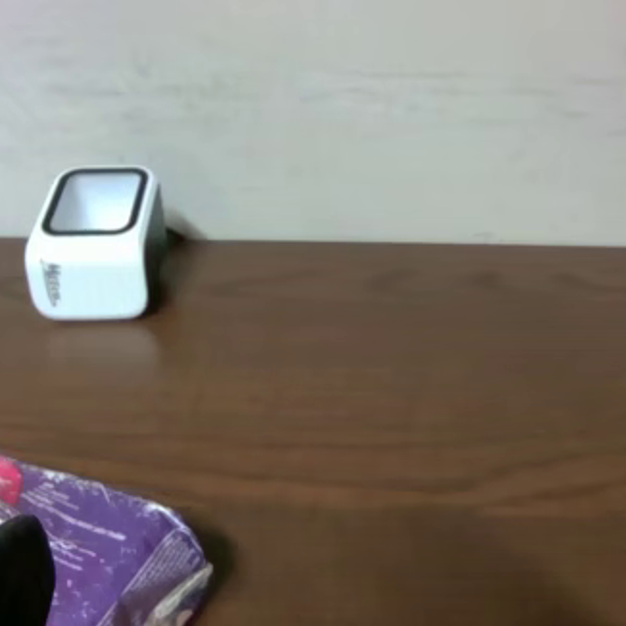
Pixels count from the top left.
Operator: gripper has to go right for the purple packet?
Robot: No.
Operator: how far forward must the claw go to be level with the purple packet
Measure in millimetres.
Robot: 94 mm.
